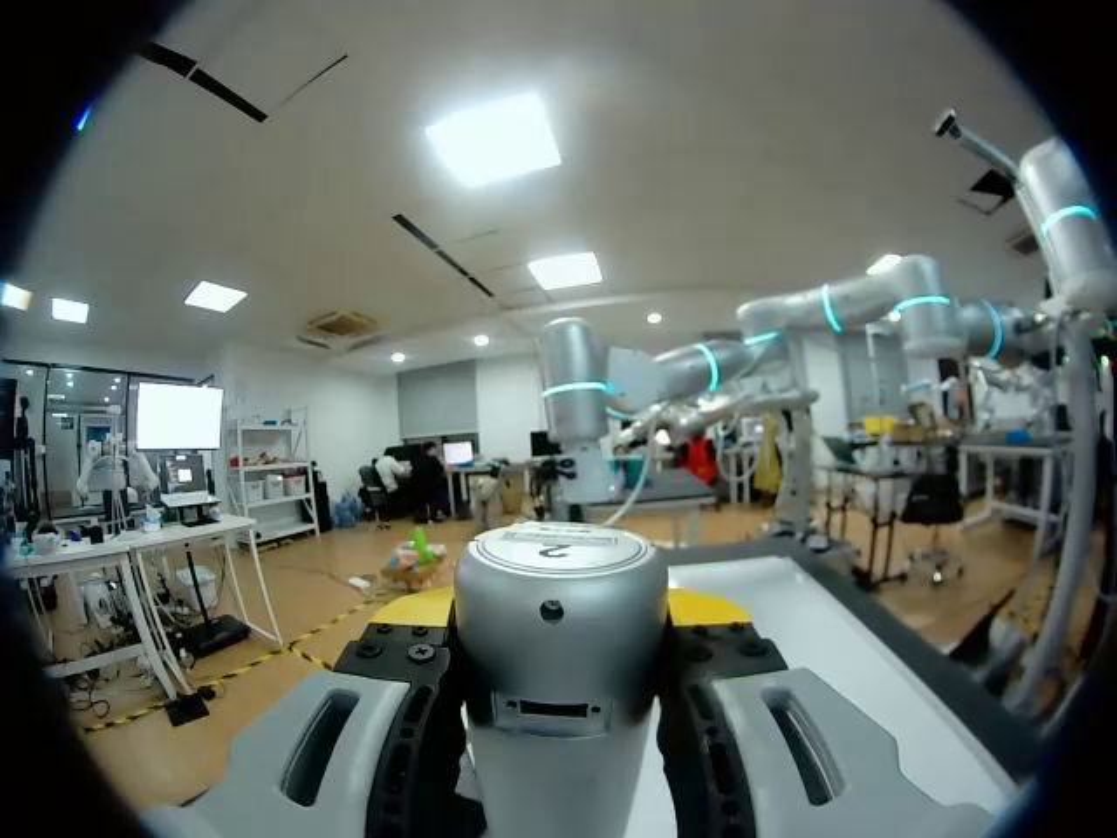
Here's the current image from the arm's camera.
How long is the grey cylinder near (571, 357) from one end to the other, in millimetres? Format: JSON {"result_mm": 191}
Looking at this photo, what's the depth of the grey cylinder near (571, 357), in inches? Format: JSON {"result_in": 21.5}
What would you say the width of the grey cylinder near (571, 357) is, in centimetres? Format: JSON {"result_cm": 9.3}
